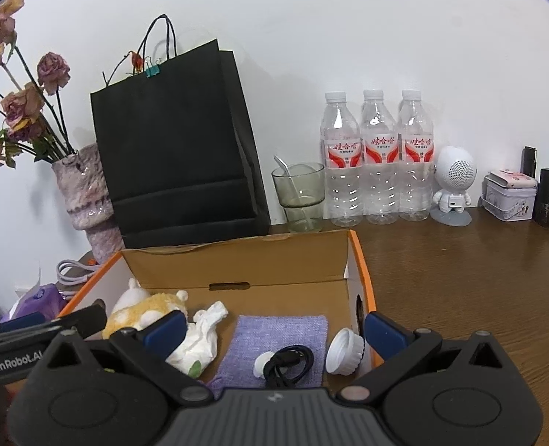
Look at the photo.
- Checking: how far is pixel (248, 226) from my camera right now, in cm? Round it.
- Estimated at 41 centimetres.
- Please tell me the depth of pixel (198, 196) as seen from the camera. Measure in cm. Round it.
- Around 40 centimetres.
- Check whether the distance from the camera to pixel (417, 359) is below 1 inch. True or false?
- false
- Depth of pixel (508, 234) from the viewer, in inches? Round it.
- Close to 14 inches.
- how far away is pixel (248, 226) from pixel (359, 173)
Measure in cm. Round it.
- The distance is about 19 centimetres.
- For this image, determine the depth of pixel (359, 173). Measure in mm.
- Depth: 418 millimetres.
